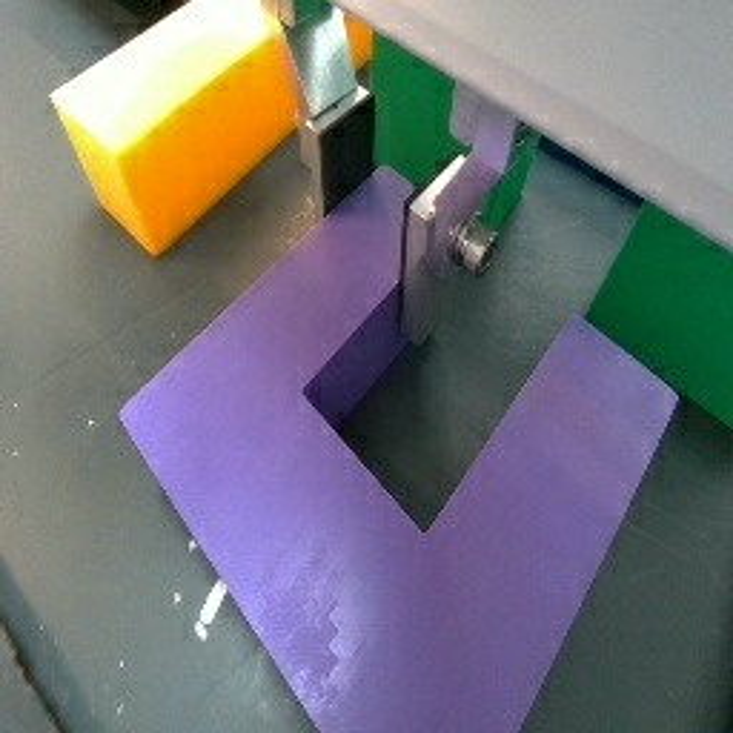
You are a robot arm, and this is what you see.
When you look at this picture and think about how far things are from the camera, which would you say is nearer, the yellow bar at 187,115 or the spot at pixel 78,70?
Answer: the yellow bar at 187,115
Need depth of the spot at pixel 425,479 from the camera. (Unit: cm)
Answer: 13.6 cm
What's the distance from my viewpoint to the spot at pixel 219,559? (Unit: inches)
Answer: 4.0 in
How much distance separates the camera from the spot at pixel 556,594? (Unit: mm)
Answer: 97 mm
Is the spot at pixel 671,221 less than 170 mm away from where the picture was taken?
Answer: yes
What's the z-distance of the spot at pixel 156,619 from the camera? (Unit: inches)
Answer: 4.7 in
